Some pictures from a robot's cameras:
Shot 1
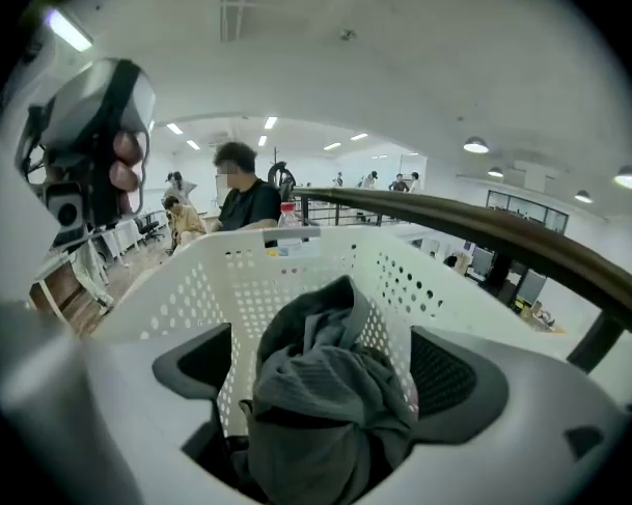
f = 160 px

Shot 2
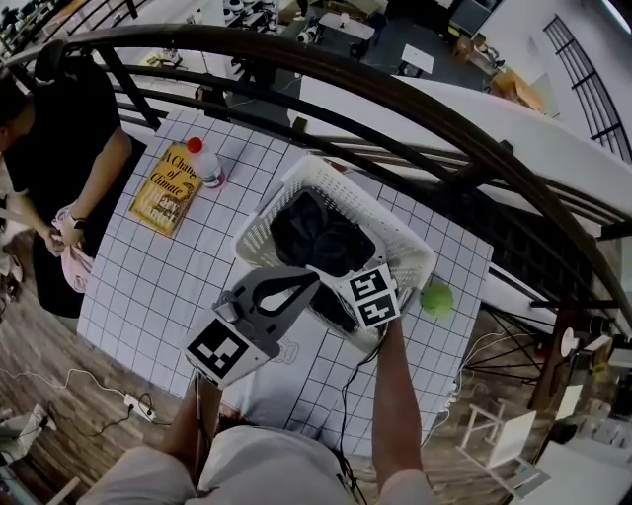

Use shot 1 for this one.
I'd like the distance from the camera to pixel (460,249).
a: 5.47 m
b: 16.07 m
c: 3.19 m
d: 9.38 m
a
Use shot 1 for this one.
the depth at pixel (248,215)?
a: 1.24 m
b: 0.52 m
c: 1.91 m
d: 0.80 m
d
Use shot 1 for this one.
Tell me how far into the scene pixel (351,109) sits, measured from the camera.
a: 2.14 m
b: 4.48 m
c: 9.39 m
a
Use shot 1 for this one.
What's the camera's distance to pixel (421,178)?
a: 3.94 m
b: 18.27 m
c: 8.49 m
a
